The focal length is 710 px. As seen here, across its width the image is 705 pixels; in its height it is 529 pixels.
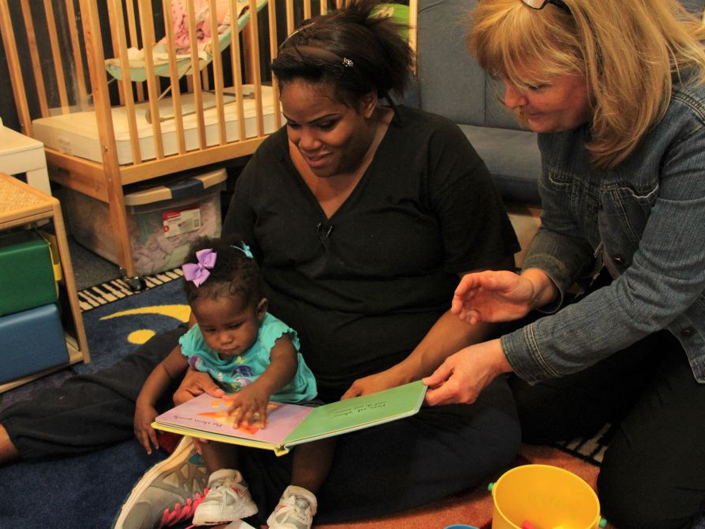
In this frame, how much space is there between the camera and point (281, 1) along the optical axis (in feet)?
10.2

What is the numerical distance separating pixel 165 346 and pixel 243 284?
0.38m

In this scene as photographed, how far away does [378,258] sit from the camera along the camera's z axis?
4.38 feet

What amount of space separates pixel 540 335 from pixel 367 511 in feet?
1.52

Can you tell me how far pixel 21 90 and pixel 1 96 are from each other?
0.16 metres

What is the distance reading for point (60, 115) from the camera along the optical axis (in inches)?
99.7

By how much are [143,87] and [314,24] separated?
1.69m

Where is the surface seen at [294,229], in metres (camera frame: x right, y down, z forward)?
(-0.11, -0.07, 1.36)

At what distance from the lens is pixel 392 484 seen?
1.27m

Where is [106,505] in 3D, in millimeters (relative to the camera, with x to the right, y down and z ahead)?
(-474, 465, 1365)

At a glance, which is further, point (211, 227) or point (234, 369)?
point (211, 227)

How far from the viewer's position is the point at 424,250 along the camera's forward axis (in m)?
1.33

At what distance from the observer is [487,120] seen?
93.6 inches

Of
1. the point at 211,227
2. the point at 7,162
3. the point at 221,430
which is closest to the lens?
the point at 221,430

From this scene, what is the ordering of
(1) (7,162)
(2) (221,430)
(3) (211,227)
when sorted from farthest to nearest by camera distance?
1. (3) (211,227)
2. (1) (7,162)
3. (2) (221,430)

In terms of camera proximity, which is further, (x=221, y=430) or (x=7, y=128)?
(x=7, y=128)

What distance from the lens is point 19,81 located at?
2417 mm

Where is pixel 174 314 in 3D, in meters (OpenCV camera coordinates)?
(-0.53, 0.15, 2.11)

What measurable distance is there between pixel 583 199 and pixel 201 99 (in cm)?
149

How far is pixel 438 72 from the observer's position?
2.42 metres

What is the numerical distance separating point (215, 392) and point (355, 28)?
2.30 feet

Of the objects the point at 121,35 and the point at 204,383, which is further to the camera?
the point at 121,35

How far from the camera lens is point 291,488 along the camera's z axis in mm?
1226
